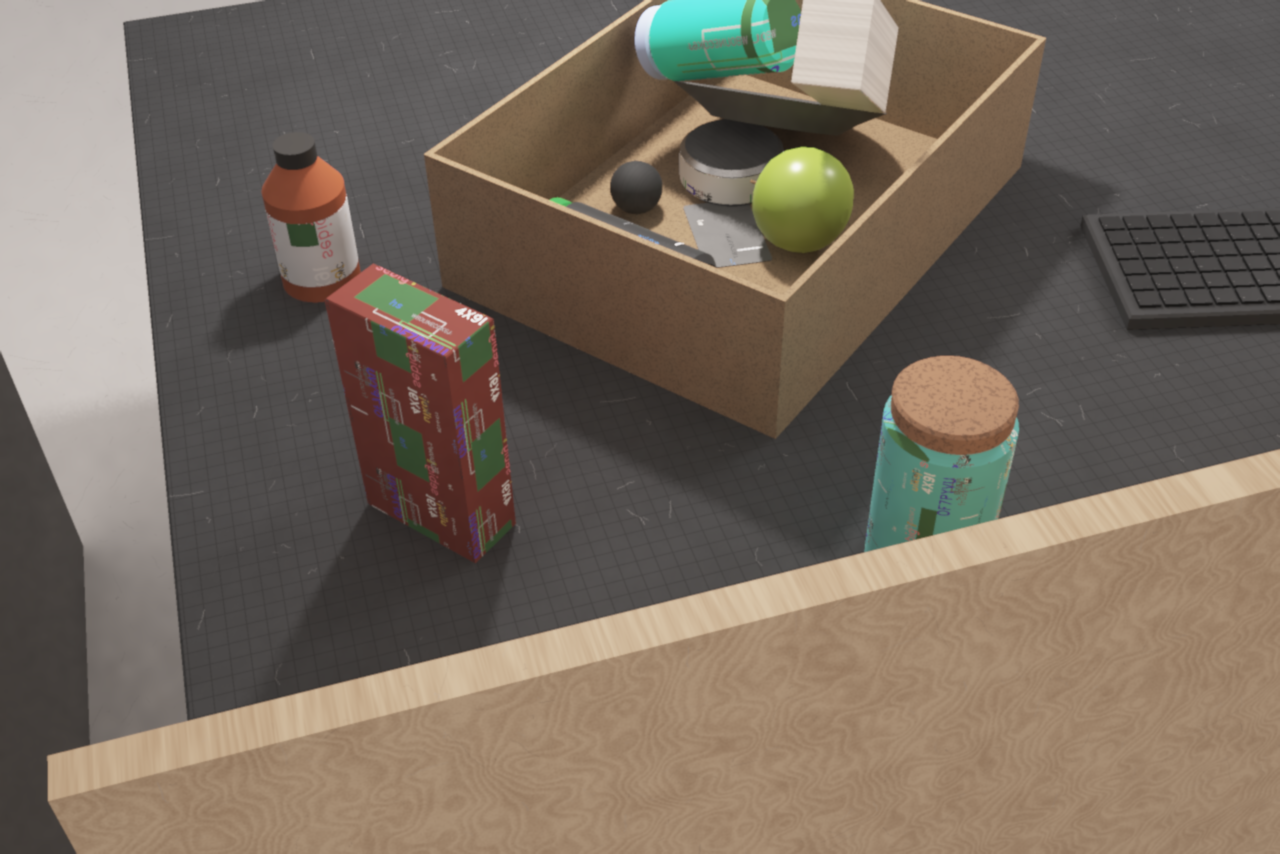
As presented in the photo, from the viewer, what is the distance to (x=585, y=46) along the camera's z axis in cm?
113.6

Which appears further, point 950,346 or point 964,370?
point 950,346

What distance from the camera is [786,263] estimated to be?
3.675ft

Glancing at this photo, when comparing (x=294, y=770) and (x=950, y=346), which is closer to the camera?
(x=294, y=770)

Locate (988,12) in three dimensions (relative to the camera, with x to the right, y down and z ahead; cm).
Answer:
(34.3, -40.8, 141.3)

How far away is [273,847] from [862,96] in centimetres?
68.2

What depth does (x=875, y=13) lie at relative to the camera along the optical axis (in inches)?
39.44

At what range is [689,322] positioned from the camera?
0.965 meters

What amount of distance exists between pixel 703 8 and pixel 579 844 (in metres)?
0.693

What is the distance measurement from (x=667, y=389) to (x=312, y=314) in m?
0.282

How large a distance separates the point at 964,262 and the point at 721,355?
26.6 centimetres

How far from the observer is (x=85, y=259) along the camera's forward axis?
233.1 cm

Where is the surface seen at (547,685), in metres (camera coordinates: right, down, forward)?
(-0.036, 0.101, 0.559)

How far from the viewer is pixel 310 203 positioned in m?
1.041

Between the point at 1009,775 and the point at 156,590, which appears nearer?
the point at 1009,775

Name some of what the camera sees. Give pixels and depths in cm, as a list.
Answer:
- jar [717, 38]: 109.6 cm
- plate [776, 110]: 111.8 cm

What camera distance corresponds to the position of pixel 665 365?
1.006 meters

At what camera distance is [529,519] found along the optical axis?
93.2cm
